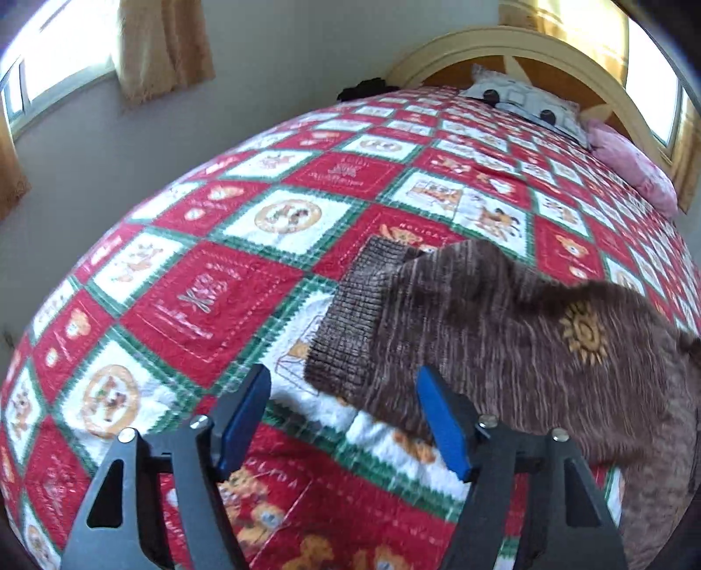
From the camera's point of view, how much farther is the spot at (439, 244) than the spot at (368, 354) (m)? 0.061
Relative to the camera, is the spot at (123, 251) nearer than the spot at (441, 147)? yep
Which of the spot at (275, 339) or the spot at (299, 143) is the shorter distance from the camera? spot at (275, 339)
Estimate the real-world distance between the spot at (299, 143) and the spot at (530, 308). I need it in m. 0.341
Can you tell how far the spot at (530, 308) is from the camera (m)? 0.138
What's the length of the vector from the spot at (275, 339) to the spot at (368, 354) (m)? 0.049
